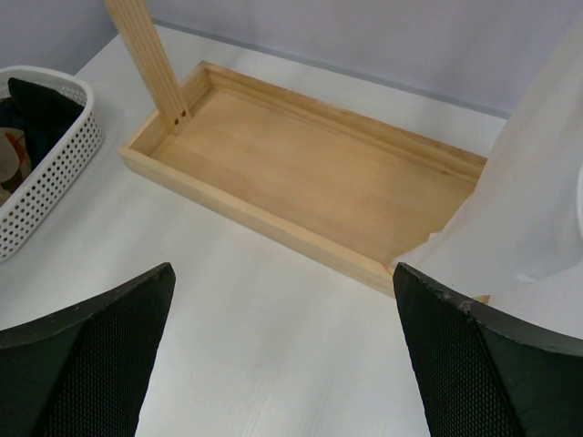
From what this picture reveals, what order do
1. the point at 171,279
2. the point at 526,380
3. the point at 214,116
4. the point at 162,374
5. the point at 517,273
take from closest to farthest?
the point at 526,380, the point at 171,279, the point at 517,273, the point at 162,374, the point at 214,116

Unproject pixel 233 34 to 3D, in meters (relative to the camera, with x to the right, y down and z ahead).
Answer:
(-0.125, -0.407, 0.770)

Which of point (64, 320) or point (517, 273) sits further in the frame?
point (517, 273)

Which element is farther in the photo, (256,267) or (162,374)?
(256,267)

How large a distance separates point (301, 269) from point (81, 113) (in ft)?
1.376

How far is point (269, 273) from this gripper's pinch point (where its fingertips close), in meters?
0.356

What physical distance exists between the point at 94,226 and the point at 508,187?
0.555 m

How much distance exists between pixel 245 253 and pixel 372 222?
0.190 m

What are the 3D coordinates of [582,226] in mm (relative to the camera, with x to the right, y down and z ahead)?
(146, 2, 177)

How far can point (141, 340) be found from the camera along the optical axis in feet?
0.379

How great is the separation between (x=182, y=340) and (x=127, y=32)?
0.407 metres

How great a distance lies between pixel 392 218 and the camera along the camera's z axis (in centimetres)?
52.6

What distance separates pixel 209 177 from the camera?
1.909 ft

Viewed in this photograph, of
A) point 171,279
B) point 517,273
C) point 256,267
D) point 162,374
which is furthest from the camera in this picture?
point 256,267

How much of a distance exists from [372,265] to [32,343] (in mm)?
406

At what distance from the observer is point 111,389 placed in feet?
0.317

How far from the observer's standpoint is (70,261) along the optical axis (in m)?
0.527

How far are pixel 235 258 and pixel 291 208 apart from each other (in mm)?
113

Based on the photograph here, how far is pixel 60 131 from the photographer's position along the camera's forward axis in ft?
1.884

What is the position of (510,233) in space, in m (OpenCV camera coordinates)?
(0.149, 0.008, 0.241)

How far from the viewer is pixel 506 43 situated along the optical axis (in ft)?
1.792

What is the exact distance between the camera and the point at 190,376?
441 millimetres

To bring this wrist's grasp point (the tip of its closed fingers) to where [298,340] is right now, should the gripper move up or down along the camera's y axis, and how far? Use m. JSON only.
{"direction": "down", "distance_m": 0.132}

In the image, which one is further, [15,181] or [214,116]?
[214,116]

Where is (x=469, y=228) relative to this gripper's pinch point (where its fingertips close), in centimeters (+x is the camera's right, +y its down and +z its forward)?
(14.9, -1.5, 14.0)

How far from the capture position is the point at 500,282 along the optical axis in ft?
0.916

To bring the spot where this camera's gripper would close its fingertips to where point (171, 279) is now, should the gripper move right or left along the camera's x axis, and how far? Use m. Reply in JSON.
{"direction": "left", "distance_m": 0.046}
